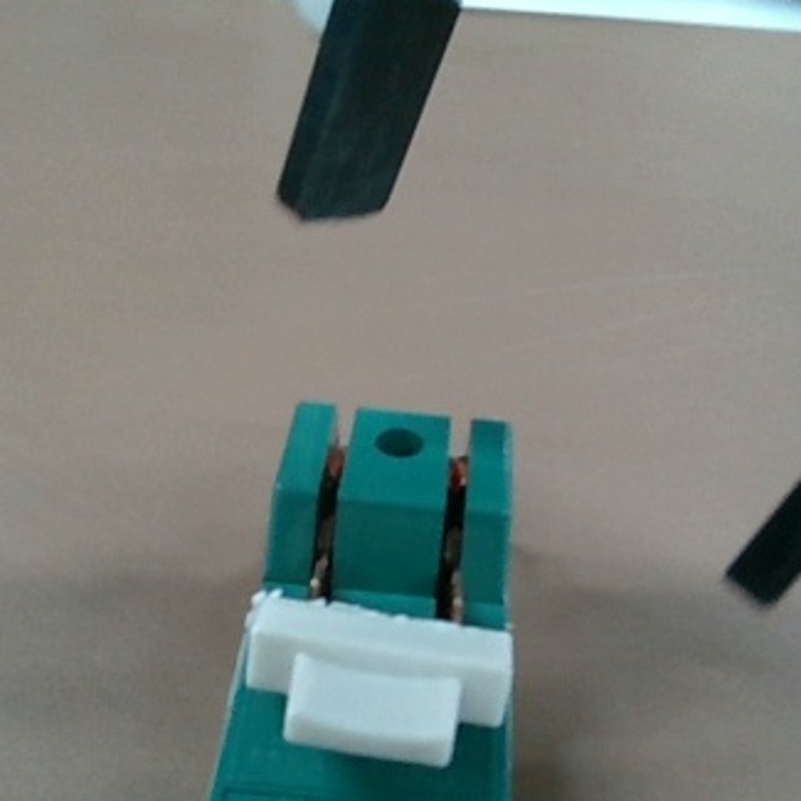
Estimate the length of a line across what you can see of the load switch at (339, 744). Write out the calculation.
Physical size ≈ 4.3 cm
Edge pixels: (224, 735), (512, 759)
Size in pixels = √((512 − 224)² + (759 − 735)²) = 289 px
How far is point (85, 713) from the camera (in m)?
0.18
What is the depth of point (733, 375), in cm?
28.9
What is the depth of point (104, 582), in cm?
20.7
